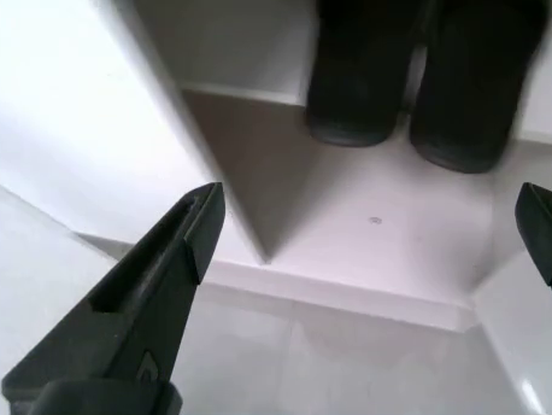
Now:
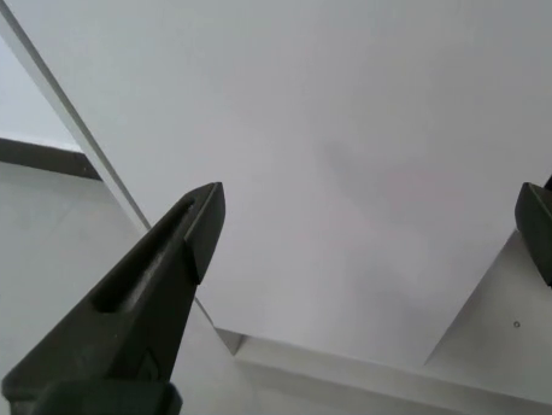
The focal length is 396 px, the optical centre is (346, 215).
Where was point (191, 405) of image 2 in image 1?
hidden
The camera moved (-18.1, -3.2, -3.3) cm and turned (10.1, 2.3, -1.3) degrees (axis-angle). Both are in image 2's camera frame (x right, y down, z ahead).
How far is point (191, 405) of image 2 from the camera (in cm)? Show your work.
Same point in image 1: hidden, so can't triangulate
Depth by eye ≈ 55.1 cm
